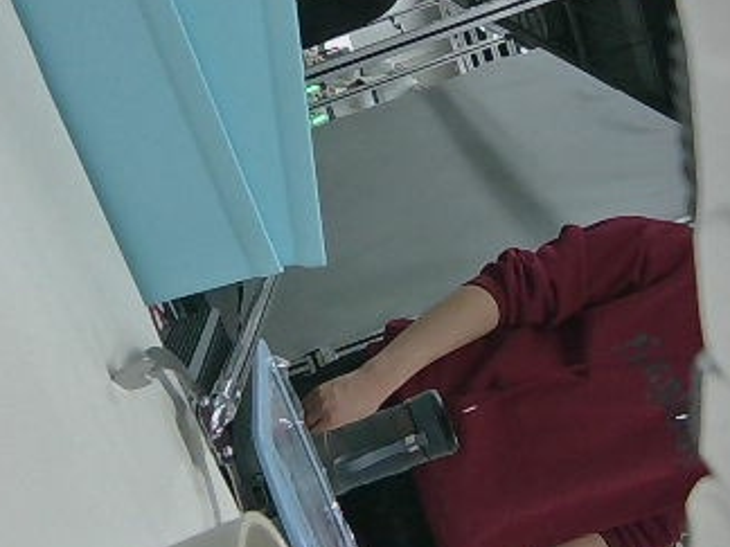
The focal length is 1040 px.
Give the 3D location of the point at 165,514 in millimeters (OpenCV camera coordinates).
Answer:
(-103, 124, 555)

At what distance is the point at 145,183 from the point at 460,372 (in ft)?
3.26

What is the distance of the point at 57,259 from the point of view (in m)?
0.52

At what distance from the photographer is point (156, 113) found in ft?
2.03

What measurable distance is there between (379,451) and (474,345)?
44.1 centimetres

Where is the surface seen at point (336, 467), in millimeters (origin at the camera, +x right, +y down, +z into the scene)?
(-31, 211, 1165)

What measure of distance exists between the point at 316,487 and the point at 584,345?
688 mm

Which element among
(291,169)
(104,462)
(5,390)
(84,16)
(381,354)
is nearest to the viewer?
(5,390)

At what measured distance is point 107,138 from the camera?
622mm

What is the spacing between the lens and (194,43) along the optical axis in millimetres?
607

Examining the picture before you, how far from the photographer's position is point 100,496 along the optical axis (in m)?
0.47

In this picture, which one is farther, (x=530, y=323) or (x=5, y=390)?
(x=530, y=323)

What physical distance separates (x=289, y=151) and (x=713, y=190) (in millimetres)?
554

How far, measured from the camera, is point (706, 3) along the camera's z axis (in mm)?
80

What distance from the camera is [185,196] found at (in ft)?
2.10

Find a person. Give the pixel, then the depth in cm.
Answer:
(557, 390), 155.1 cm

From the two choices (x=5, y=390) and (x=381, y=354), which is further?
(x=381, y=354)

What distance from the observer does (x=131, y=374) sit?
0.55 meters
